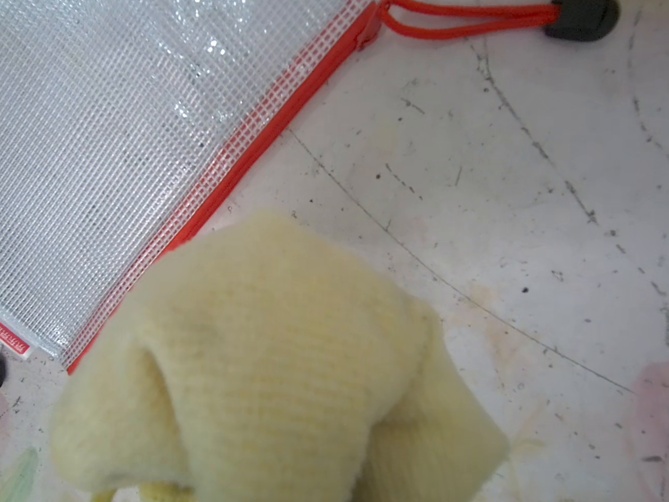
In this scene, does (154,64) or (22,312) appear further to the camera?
(22,312)

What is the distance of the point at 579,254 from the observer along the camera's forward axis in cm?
16.7

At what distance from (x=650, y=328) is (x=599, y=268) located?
1.32 inches

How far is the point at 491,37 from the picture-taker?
0.474 feet

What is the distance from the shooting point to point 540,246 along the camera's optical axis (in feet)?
0.547

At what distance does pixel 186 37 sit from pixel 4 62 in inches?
3.80

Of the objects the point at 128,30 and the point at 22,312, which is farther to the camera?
the point at 22,312

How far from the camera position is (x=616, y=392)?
18.5 centimetres

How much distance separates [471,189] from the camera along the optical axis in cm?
16.0

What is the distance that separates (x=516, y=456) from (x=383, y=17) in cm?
20.2

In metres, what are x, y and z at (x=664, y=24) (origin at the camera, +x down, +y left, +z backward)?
(-0.076, -0.116, -0.145)

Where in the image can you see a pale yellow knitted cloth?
[278,383]

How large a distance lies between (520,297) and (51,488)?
0.311 metres

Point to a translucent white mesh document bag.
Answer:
[80, 133]

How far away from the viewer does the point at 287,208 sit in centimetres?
16.1

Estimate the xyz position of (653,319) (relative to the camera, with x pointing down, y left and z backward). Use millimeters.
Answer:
(26, -131, -175)

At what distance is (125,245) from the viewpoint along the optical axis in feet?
0.539

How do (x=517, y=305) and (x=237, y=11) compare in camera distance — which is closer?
(x=237, y=11)

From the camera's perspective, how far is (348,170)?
156mm
